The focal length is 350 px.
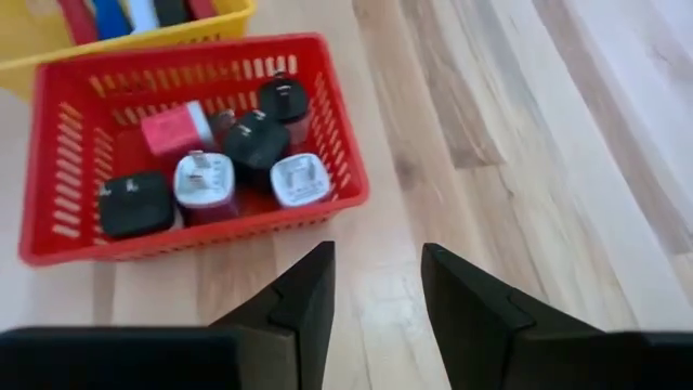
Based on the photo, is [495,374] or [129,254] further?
[129,254]

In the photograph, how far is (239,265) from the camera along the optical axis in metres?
0.21

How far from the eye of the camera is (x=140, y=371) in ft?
0.12

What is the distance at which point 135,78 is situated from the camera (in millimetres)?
203

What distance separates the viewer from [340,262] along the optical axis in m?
0.22

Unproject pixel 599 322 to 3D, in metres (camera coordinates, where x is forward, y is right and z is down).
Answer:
(0.219, 0.158, 0.078)

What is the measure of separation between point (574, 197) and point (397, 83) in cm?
15.5

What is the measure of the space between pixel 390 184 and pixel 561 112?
6.40 inches

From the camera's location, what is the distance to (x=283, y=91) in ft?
0.71

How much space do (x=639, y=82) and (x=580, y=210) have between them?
0.15 metres

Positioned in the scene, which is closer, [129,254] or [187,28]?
[129,254]

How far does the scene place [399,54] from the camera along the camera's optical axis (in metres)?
0.29

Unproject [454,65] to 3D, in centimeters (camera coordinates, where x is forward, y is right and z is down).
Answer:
(29.1, 8.9, -10.9)

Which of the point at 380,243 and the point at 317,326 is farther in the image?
the point at 380,243

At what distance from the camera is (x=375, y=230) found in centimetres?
22.7

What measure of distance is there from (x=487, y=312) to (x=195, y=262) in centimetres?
18.3

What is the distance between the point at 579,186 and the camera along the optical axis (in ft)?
0.84

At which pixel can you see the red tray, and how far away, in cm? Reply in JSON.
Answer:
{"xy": [65, 234], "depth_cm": 16.7}
